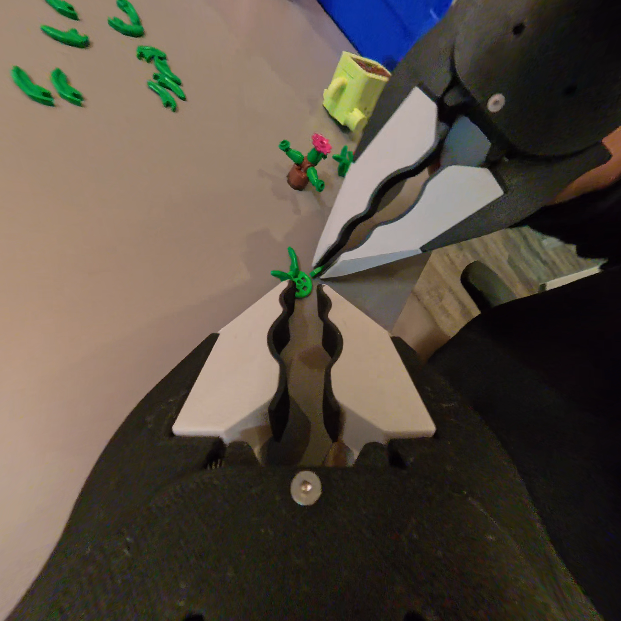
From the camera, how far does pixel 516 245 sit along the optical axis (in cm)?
263.0

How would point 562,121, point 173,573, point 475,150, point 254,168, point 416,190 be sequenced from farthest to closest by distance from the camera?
point 416,190
point 254,168
point 475,150
point 562,121
point 173,573

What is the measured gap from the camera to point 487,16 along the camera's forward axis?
100 millimetres

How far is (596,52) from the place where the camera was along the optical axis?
90 mm

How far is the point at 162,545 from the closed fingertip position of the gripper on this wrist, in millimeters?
124

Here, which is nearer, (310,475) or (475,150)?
(310,475)

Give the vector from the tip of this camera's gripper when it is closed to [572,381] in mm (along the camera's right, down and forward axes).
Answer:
(163, 58, 9)

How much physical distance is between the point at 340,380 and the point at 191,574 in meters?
0.05

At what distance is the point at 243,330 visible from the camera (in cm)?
9.7

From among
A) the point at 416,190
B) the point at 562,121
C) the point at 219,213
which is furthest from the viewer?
the point at 416,190

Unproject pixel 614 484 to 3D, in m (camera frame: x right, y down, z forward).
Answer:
(0.149, 0.085, 0.128)

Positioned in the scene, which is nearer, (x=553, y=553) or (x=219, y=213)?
(x=553, y=553)

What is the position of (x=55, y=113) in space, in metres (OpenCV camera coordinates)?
(-0.122, -0.094, 0.125)

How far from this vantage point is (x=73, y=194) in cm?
11.9

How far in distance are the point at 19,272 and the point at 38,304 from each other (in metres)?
0.01

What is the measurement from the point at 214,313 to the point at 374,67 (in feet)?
0.92

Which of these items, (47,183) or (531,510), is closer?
(531,510)

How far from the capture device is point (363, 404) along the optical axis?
0.07 m

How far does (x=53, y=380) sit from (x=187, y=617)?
9.9cm

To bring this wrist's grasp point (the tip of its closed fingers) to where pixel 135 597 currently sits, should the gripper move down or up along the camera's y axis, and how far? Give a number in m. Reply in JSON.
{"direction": "down", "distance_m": 0.056}

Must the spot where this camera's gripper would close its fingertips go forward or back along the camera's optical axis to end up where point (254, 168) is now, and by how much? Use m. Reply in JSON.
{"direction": "forward", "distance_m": 0.029}

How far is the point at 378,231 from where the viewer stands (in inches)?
5.54

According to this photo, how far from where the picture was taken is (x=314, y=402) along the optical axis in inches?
5.93

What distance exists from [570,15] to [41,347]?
0.22m

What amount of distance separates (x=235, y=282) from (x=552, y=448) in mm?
202

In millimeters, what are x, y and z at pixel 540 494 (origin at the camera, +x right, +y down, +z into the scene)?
(121, 97, 137)

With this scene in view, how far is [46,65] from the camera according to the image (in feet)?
0.42
